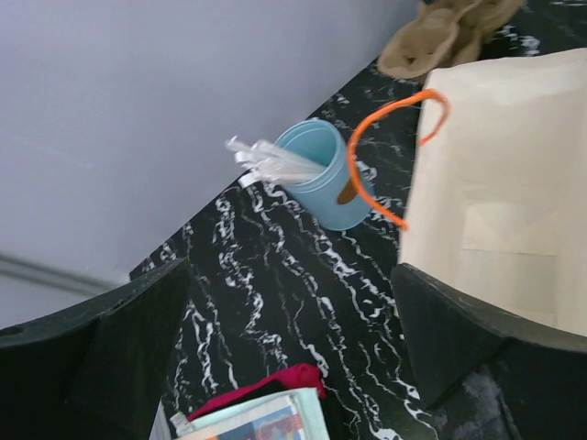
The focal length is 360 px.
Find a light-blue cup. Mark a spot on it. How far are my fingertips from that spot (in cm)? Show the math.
Where the fingertips would meet: pixel (290, 269), depth ≈ 14.9 cm
Light-blue cup: pixel (315, 137), depth ≈ 52.8 cm
Ahead = object depth - fingertip depth = 52.8 - 14.9 = 37.9 cm
Right of the fingertips ≈ 3.2 cm
Down from the fingertips ≈ -14.6 cm
Distance = √(ahead² + right² + down²) = √(37.9² + 3.2² + (-14.6)²) = 40.7 cm
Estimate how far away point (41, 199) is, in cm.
57.5
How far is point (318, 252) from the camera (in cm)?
59.1
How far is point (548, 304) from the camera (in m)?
0.419
